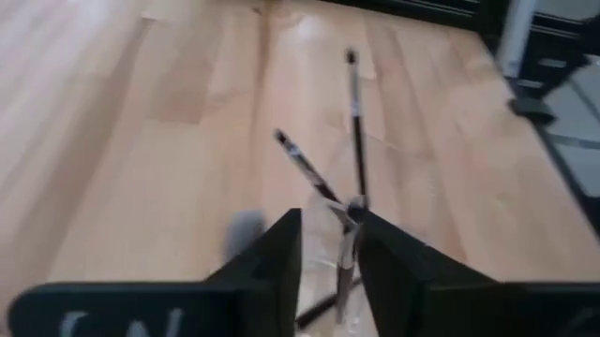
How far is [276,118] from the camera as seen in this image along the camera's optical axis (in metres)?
0.296

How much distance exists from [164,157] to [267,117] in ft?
0.331

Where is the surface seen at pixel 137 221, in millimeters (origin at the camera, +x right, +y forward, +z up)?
(-117, 214, -36)

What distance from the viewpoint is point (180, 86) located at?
11.61 inches

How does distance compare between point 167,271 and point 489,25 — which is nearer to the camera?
point 167,271

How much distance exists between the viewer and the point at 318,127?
0.300 meters

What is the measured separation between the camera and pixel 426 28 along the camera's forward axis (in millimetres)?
464

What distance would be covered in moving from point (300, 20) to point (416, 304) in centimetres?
41.5

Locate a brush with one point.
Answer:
[347, 248]

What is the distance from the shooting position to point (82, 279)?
7.37 inches

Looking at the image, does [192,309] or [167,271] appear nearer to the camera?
[192,309]

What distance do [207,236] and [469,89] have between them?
36.7cm

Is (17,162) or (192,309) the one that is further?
(17,162)

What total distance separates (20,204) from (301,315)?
8.07 inches

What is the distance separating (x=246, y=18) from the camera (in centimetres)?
38.2

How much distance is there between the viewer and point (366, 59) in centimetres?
38.3

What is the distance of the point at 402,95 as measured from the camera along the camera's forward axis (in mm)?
358

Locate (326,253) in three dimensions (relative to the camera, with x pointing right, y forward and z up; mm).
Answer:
(18, 228, -62)
